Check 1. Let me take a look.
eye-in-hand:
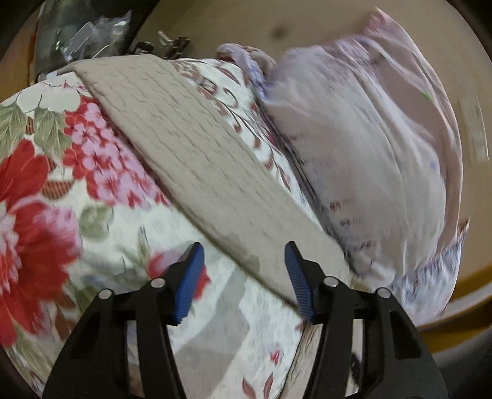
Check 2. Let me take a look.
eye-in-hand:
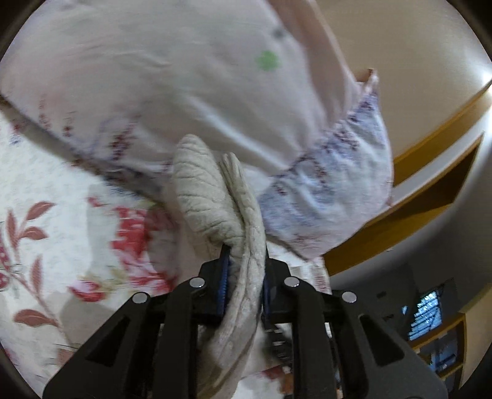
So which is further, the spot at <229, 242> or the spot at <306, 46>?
That would be the spot at <306, 46>.
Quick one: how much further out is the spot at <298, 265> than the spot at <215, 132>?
The spot at <298, 265> sits 33.6 cm further back.
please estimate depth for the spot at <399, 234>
Roughly 134.1 cm.
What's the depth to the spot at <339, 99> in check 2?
Depth: 21.9 cm.
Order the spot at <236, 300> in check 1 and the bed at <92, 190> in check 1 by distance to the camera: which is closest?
The bed at <92, 190> in check 1.
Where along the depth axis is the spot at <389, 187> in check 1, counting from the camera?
I'd say 21.0 cm.
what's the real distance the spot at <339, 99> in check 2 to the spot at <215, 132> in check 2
They're about 18.9 cm apart.
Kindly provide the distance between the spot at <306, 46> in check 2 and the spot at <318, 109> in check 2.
9.6 cm
